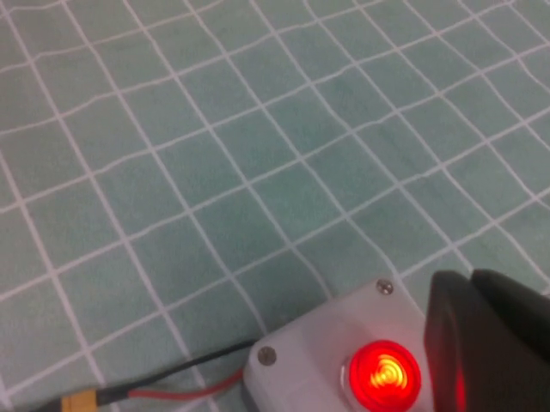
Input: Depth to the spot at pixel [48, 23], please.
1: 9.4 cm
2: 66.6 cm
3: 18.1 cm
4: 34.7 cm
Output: 4: 34.7 cm
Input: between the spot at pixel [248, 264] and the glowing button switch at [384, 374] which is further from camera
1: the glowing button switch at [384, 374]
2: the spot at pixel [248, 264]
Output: 2: the spot at pixel [248, 264]
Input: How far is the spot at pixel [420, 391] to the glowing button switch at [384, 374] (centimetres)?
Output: 1.5 cm
